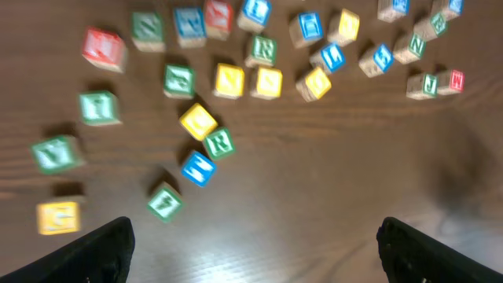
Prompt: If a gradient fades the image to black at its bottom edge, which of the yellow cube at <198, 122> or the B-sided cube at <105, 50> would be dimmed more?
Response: the yellow cube

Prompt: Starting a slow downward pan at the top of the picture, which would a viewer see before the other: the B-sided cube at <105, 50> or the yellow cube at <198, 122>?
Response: the B-sided cube

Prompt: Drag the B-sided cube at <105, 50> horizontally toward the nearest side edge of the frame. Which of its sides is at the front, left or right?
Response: left

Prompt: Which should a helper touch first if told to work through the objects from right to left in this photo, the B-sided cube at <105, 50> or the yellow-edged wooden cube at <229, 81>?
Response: the yellow-edged wooden cube

